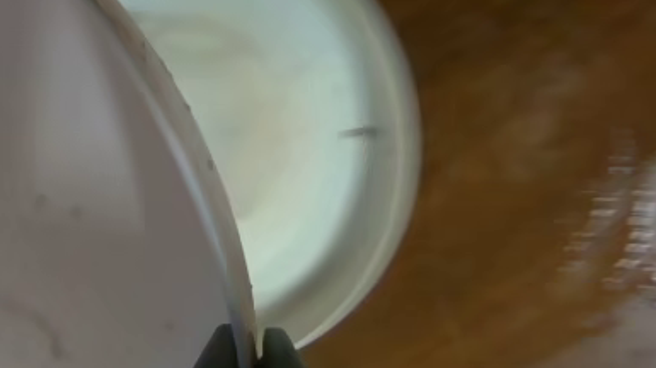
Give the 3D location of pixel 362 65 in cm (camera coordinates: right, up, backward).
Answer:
(1.2, 4.5, -21.0)

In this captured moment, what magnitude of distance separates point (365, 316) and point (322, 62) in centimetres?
10.5

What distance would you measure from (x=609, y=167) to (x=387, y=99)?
8.5 centimetres

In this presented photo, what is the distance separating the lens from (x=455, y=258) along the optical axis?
229 mm

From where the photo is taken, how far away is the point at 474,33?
0.21m

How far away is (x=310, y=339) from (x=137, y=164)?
0.15 meters

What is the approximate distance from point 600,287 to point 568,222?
0.03 metres

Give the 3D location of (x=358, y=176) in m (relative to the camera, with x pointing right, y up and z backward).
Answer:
(0.011, 0.003, -0.219)

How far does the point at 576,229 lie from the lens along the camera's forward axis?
22.3 cm

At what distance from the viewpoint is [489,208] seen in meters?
0.22

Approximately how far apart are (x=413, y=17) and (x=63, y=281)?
0.540 ft

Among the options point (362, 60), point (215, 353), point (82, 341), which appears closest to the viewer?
point (215, 353)

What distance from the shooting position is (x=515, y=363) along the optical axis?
233 mm

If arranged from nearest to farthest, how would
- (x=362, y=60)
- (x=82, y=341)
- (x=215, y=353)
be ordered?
(x=215, y=353) < (x=82, y=341) < (x=362, y=60)

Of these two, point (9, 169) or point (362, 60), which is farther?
point (362, 60)

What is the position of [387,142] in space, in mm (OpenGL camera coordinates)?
(22, 16, -213)

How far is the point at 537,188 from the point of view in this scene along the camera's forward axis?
22.2cm

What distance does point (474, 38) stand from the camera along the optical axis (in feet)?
0.70

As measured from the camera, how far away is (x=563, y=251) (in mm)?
225

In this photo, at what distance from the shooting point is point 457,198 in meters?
0.23

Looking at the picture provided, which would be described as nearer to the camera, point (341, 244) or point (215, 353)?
point (215, 353)

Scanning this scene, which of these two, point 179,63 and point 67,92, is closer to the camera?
point 67,92

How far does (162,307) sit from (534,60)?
0.565 ft
